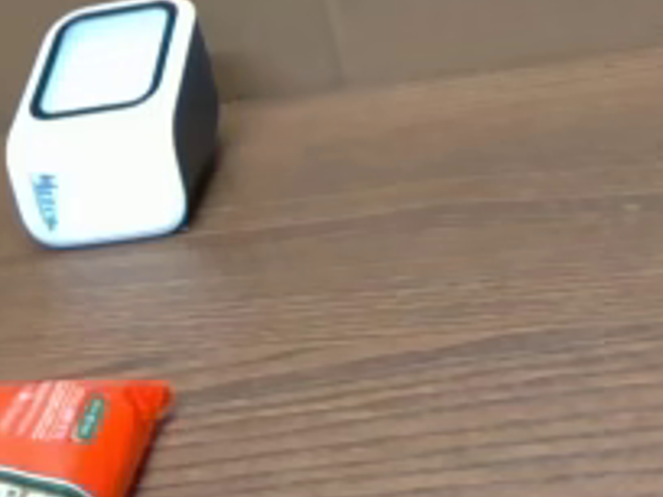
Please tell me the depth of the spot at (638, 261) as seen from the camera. Around 43.6 cm
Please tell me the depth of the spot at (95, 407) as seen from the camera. Around 38.8 cm
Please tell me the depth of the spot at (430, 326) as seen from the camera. Around 43.3 cm
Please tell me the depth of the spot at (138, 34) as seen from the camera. Around 57.2 cm
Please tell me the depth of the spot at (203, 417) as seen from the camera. Around 41.8 cm
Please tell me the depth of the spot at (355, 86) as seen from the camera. Around 66.7 cm
